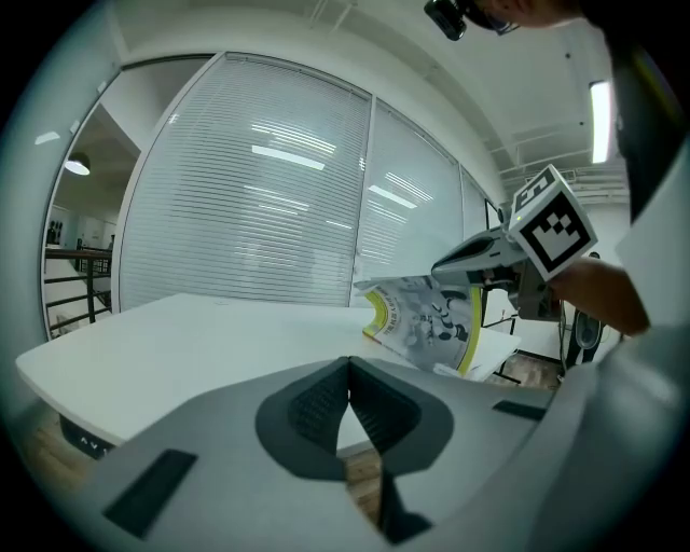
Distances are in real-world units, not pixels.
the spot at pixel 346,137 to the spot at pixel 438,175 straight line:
803 millimeters
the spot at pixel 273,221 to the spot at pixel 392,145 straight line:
903 millimeters
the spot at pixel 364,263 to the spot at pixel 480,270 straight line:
665 millimeters
